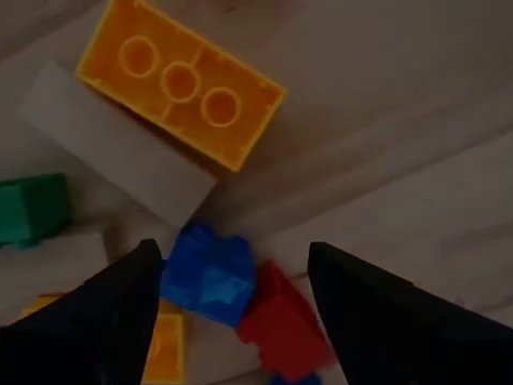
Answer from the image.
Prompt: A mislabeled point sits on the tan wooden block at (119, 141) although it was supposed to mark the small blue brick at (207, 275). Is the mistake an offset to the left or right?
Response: Left.

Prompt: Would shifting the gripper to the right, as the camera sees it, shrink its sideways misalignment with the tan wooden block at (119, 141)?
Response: No.

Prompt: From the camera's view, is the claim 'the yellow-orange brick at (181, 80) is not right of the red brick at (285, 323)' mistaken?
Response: No.

